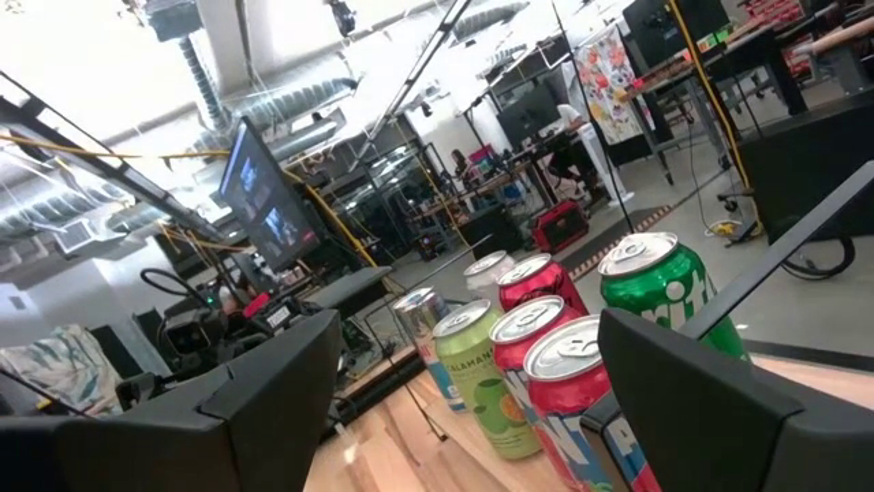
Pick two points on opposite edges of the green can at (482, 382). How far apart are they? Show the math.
Real span ≈ 12.7 cm
Endpoints: (460, 308), (505, 457)
Span in the image = sqrt((505 - 460)^2 + (457 - 308)^2) = 156 px
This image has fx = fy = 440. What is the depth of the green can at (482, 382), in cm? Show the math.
Distance from the camera = focal length * real span / span in the image = 440 * 12.7 / 156 = 35.8 cm
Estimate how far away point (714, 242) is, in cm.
243.1
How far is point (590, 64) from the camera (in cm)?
411.4
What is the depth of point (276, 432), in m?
0.072
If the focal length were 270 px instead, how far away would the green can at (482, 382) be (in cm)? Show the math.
Distance from the camera = focal length * real span / span in the image = 270 * 12.7 / 156 = 22.0 cm
